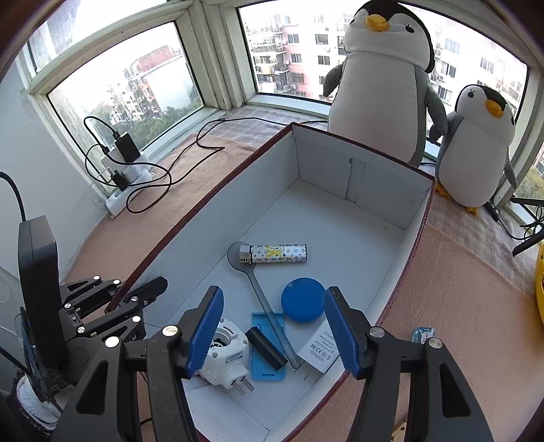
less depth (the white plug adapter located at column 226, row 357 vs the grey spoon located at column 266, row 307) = the white plug adapter
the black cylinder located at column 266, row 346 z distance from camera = 192 mm
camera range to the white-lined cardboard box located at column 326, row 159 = 256 mm
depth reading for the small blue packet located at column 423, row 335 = 165 mm
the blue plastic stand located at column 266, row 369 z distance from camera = 187 mm
